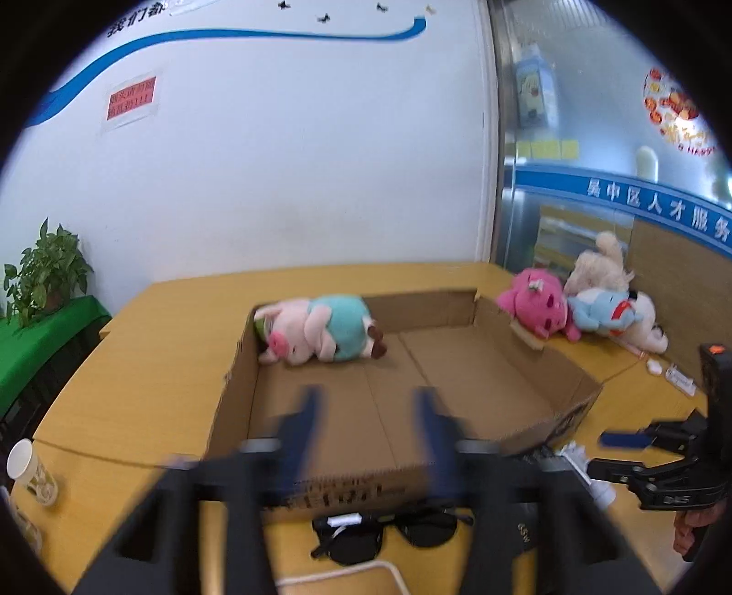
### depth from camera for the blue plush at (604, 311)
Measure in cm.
46.0 cm, roughly.

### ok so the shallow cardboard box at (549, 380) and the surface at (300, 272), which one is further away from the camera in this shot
Farther: the surface at (300, 272)

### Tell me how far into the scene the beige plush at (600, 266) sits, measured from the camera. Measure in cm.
51.4 cm from the camera.

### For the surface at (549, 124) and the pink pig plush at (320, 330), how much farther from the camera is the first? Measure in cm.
My estimate is 28.9 cm.

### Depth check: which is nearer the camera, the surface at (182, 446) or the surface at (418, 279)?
Pretty sure it's the surface at (182, 446).

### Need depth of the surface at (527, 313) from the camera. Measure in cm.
The camera is 54.6 cm from the surface at (527, 313).

